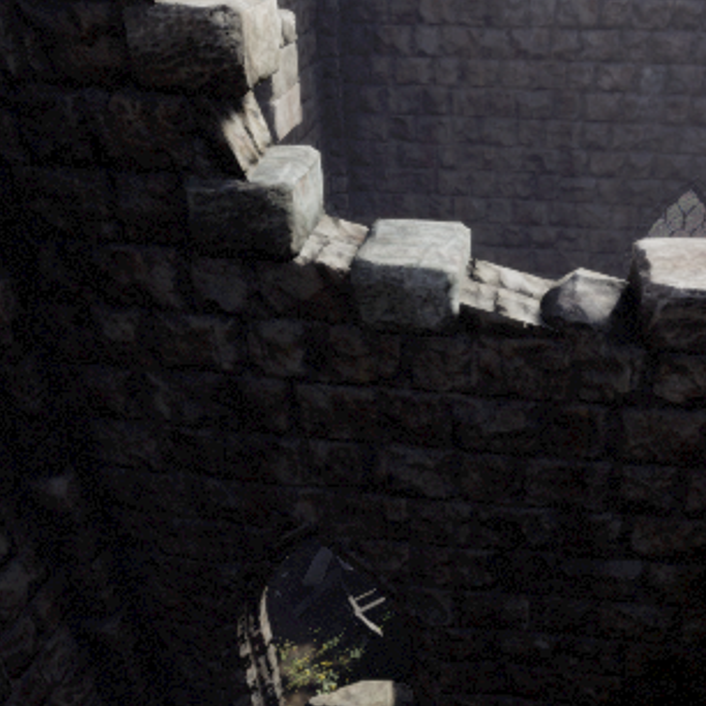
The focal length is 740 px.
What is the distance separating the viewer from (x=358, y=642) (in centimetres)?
945

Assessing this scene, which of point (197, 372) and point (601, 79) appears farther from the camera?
point (601, 79)

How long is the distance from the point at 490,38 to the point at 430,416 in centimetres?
936

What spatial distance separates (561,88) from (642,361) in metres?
9.26

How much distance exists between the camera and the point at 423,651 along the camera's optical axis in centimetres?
649

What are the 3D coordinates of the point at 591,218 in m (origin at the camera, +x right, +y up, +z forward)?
(4.47, 2.46, 13.40)

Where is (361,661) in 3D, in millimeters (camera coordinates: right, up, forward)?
(144, -3935, 9181)

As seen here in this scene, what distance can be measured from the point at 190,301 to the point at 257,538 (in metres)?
2.14

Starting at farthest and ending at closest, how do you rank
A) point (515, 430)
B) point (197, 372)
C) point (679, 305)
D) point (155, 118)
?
point (197, 372) > point (515, 430) > point (155, 118) > point (679, 305)

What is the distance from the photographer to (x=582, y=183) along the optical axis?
1314 cm

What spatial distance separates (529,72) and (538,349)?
30.4ft

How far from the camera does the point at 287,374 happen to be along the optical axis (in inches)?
208

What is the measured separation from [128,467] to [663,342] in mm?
4179

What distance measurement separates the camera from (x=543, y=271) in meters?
14.1

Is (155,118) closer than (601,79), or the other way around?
(155,118)

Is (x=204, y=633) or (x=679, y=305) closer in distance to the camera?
(x=679, y=305)

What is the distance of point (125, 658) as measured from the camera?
23.2 feet

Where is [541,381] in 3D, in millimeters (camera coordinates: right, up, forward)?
(1279, -205, 4820)

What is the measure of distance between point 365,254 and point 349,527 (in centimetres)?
228

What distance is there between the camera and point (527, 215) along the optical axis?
13.7 m

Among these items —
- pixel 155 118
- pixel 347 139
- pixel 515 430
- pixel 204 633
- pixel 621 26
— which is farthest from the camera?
pixel 347 139

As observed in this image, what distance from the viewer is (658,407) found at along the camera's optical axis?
4.71 metres

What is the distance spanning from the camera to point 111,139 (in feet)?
15.6
